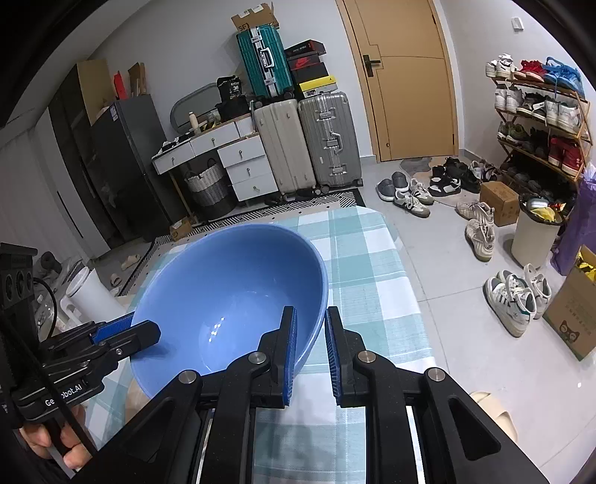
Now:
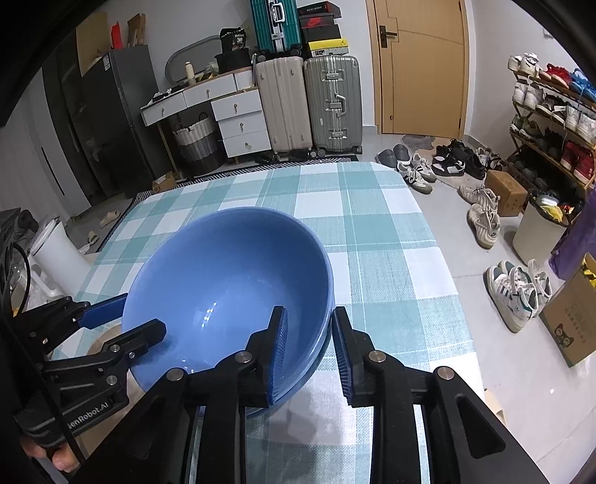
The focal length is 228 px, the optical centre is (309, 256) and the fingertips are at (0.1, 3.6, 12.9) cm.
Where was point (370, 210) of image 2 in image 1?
[352, 252]
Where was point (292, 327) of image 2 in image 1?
[300, 330]
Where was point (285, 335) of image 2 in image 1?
[295, 335]
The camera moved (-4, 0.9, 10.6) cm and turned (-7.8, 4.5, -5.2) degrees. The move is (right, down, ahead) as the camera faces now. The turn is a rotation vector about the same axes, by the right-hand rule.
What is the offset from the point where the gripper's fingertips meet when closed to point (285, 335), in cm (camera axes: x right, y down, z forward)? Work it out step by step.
Same point in image 1: (295, 335)
Lens distortion: too large to triangulate
Depth ≈ 11.6 cm
Right of the camera ≈ -1.3 cm
Down from the camera ≈ 4.2 cm
From the fingertips = (right, down, depth) − fingertips = (-1.3, 4.2, 11.6) − (0.1, 3.6, 12.9) = (-1.4, 0.6, -1.3) cm
Would the fingertips close on that exact spot? yes
